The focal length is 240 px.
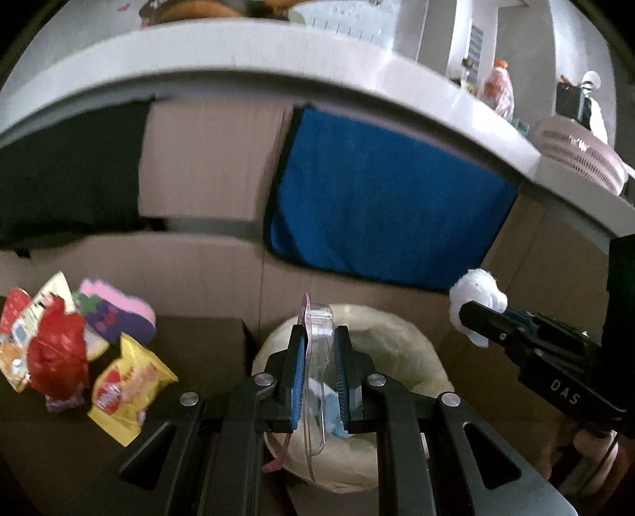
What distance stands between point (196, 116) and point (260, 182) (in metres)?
0.100

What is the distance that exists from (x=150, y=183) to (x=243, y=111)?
0.125 meters

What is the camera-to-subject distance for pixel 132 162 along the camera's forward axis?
178 millimetres

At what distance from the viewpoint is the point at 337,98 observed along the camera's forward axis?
8.06 inches

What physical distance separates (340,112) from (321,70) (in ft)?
0.186

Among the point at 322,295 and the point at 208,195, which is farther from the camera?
the point at 322,295

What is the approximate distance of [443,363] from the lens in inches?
19.33

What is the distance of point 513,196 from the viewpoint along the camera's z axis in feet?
0.989

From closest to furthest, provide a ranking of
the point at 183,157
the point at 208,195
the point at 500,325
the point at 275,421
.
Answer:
the point at 275,421
the point at 500,325
the point at 183,157
the point at 208,195

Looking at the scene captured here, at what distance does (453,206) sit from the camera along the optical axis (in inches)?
11.38

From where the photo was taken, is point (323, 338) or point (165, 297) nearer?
point (323, 338)

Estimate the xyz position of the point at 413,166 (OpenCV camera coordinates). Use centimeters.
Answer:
(10.9, -11.8, 25.0)

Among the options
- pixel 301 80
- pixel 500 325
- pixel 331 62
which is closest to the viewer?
pixel 500 325

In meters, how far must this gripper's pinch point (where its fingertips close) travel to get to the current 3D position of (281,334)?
0.165

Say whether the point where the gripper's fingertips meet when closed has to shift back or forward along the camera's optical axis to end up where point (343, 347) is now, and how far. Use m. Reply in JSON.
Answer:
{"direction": "back", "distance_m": 0.030}

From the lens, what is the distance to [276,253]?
279 mm

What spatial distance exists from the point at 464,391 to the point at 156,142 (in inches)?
26.37

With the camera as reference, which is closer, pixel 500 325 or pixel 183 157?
pixel 500 325

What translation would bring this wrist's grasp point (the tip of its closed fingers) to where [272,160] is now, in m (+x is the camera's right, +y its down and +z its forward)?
(-0.047, -0.143, 0.096)

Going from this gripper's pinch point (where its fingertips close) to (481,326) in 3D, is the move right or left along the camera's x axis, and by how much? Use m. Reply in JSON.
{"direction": "right", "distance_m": 0.107}

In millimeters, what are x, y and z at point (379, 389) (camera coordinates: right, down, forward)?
(20, 41, 73)

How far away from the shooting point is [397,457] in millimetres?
46

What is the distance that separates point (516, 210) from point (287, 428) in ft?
1.546

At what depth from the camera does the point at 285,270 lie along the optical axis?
305 millimetres

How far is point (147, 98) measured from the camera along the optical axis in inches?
6.25

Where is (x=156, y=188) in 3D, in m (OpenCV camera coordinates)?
(-0.175, -0.086, 0.212)

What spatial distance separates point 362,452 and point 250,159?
300mm
